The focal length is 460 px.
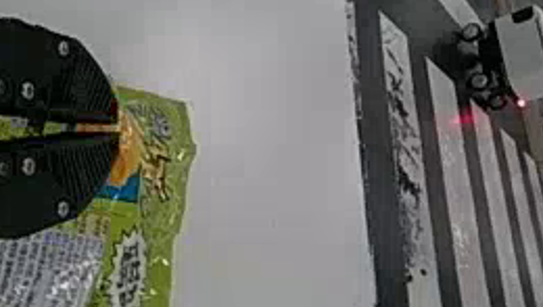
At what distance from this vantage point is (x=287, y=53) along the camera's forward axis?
0.54 m

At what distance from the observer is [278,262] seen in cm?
44.9

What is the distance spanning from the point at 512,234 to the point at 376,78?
2.44m

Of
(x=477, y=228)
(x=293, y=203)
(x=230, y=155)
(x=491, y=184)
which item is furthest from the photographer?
(x=491, y=184)

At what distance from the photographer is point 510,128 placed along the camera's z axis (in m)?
5.14

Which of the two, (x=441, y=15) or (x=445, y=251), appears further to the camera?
(x=441, y=15)

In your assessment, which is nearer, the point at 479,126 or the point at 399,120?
the point at 399,120

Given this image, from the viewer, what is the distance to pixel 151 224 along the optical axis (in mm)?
287

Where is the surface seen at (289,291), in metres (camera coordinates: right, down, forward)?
(0.017, 0.134, 0.452)

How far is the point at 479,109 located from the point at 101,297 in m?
4.49

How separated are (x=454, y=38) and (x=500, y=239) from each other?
179.5cm

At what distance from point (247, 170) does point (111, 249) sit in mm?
201

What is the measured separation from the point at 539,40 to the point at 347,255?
4.07 meters

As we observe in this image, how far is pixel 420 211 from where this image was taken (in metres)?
2.66

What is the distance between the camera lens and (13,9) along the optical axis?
11.54 inches

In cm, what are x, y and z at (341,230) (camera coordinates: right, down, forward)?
(8.2, 9.1, 54.7)

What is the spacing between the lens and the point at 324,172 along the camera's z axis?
54.8cm

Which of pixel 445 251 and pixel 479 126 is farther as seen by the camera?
pixel 479 126

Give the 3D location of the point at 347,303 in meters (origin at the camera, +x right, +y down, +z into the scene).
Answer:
(0.085, 0.169, 0.524)

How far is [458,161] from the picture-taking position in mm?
3416

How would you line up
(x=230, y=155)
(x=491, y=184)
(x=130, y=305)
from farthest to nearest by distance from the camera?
(x=491, y=184) > (x=230, y=155) > (x=130, y=305)

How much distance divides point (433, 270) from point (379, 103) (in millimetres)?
990

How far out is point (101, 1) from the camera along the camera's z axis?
0.35 meters
